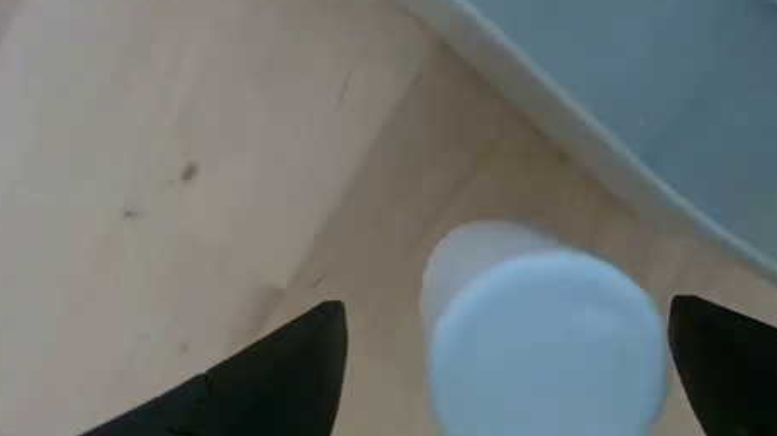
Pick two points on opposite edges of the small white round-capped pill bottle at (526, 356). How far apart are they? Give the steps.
Real size ≈ 3.5 cm
Edge pixels: (426, 356), (665, 356)
Apparent size = 665 − 426 = 239 px
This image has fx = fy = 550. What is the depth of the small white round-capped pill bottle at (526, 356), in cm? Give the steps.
Distance = focal length × real size / apparent size = 550 × 3.5 / 239 = 8.1 cm
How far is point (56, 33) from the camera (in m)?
0.14
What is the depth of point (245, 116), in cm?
14.3
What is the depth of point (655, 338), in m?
0.08
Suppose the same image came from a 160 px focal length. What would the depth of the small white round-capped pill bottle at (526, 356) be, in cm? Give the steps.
Distance = focal length × real size / apparent size = 160 × 3.5 / 239 = 2.3 cm
